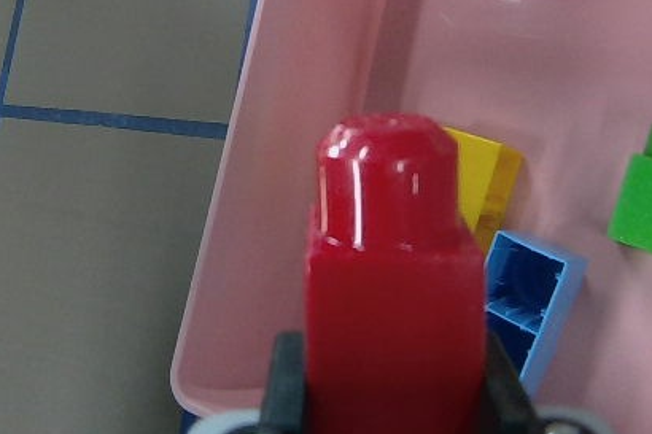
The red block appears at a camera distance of 137 mm.
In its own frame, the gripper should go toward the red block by 0 mm right and 19 mm up.
